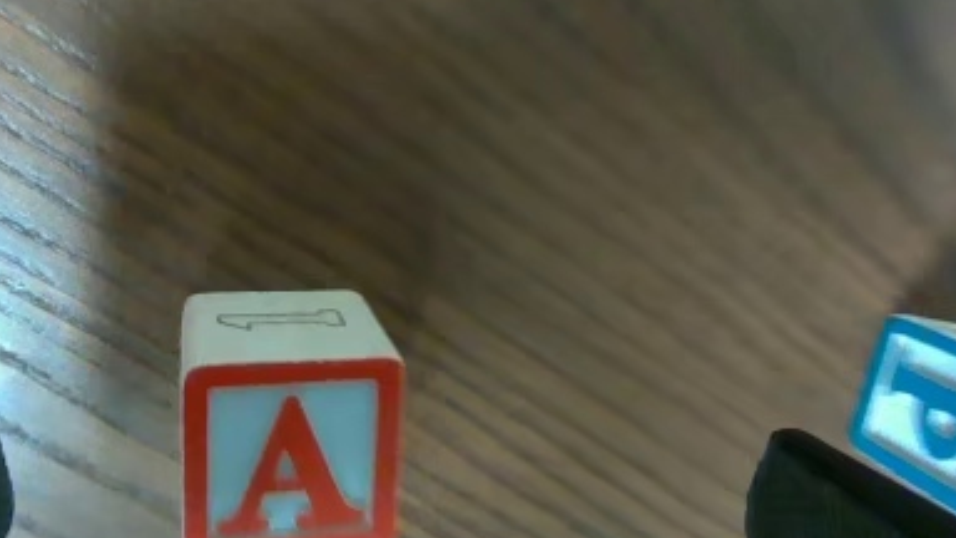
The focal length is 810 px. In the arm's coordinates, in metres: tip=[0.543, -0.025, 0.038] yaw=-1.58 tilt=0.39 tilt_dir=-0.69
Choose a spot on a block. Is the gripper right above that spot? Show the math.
Block: pixel (292, 357)
Going straight down, the gripper lands at: (338, 417)
Error right in the image ≈ -0.006 m
Error up in the image ≈ 0.008 m
Image right, in the arm's axes = (cos(yaw), sin(yaw)) = (cos(-1.58), sin(-1.58)) = (-0.009, -1.000)
Image up, in the arm's axes = (-sin(yaw), cos(yaw)) = (1.000, -0.009)
Move = error right × image right + error up × image up = -0.006 × (-0.009, -1.000) + 0.008 × (1.000, -0.009) = (0.008, 0.006) m
Target = tip + move = (0.543, -0.025) + (0.008, 0.006) = (0.551, -0.019) m
Distance to move = √(0.008² + 0.006²) = 0.010 m
Lined up (within 0.02 m)? 0.010 < 0.02, so yes
